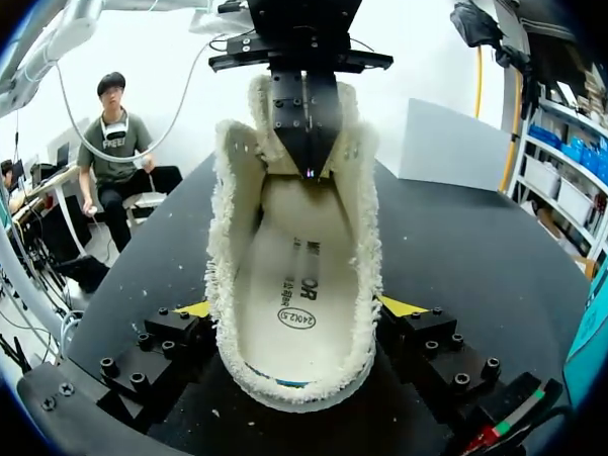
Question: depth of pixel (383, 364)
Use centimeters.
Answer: I'd say 9.5 cm.

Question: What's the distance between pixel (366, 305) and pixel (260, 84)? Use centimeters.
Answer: Just about 15.6 cm.

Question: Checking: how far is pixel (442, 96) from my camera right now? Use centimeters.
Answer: 127.8 cm or so.

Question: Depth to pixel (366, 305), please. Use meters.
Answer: 0.077 m.

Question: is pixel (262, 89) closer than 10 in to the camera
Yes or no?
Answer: Yes

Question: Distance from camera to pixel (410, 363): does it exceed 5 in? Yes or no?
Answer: No

